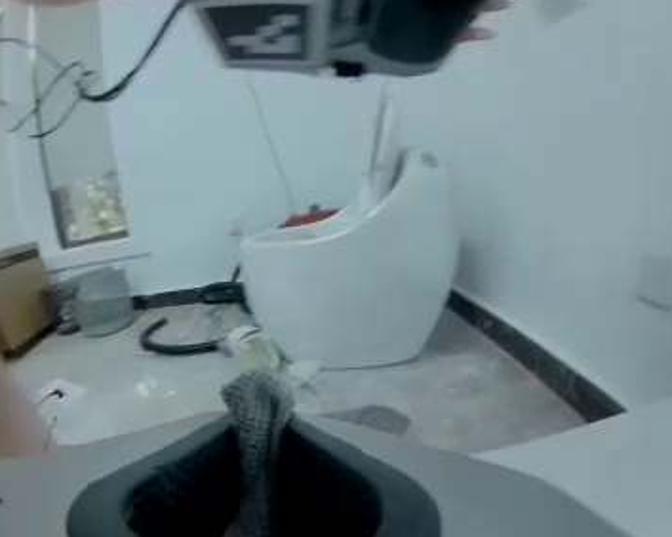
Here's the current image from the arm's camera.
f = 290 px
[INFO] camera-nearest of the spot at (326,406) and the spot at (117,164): spot at (326,406)
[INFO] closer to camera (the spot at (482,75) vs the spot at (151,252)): spot at (482,75)
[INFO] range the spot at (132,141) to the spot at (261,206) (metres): 0.91
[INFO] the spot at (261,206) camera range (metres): 1.55
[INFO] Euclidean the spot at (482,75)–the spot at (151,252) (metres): 1.86
